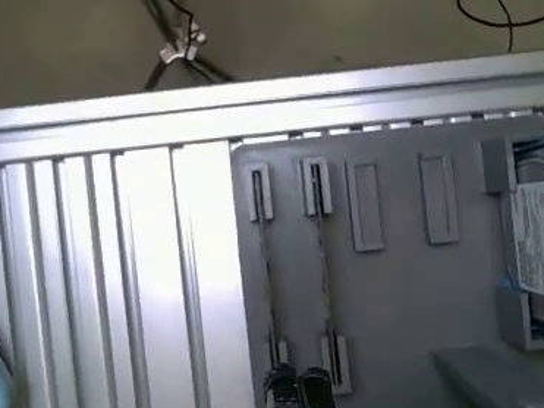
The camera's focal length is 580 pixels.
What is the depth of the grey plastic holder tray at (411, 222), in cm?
34.8
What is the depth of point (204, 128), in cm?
37.9
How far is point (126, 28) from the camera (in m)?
1.235
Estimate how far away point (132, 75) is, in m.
1.231
